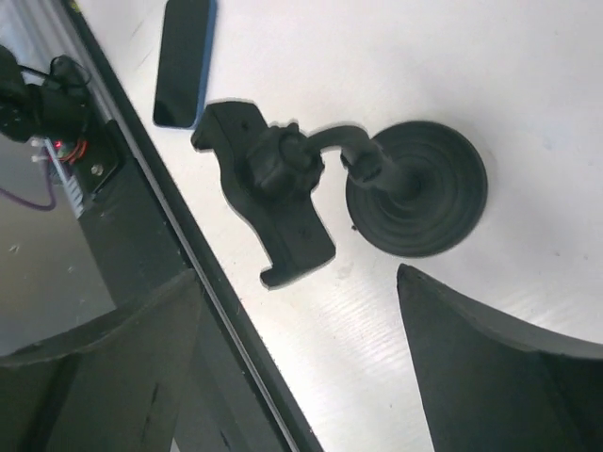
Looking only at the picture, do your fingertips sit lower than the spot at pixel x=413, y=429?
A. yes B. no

B

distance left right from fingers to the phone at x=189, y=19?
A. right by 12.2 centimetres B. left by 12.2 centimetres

B

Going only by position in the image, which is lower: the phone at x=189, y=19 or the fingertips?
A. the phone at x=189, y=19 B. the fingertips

B

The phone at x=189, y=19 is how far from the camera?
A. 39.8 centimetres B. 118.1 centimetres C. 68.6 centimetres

A

